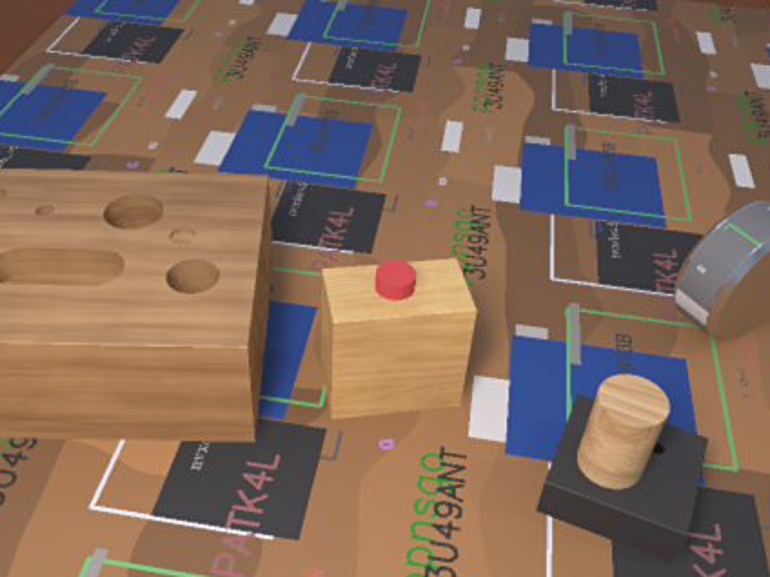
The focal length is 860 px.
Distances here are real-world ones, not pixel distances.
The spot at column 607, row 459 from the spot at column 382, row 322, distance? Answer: 129 millimeters
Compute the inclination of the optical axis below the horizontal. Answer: 41 deg
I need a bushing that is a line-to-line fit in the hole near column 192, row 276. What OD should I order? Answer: 28 millimeters
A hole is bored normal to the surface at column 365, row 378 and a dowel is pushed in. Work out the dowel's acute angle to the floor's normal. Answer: 90 deg
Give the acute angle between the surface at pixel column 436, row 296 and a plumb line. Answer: 90 deg
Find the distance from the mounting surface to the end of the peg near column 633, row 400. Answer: 48 millimeters
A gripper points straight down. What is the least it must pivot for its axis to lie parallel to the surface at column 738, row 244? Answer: 53 deg
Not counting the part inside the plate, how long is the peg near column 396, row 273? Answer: 10 millimeters
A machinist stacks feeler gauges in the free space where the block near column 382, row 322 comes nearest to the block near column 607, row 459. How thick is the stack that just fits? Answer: 60 millimeters
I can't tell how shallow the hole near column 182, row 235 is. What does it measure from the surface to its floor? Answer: 3 millimeters
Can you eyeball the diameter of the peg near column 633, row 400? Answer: 33 millimeters
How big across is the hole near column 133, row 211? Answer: 34 millimeters
